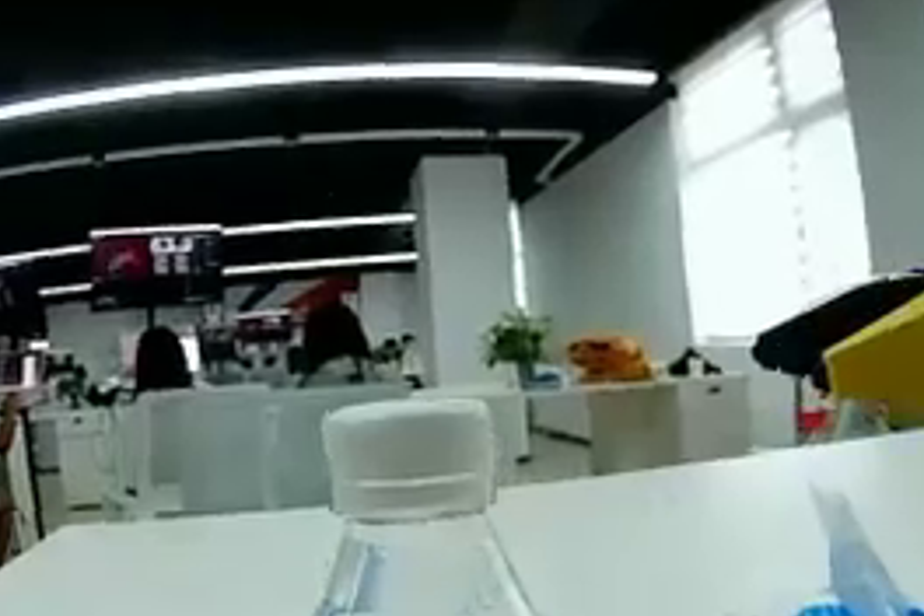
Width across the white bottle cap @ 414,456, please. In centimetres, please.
2.1 cm
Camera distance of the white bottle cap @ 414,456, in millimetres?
135 mm
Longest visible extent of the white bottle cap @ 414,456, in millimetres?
31 mm
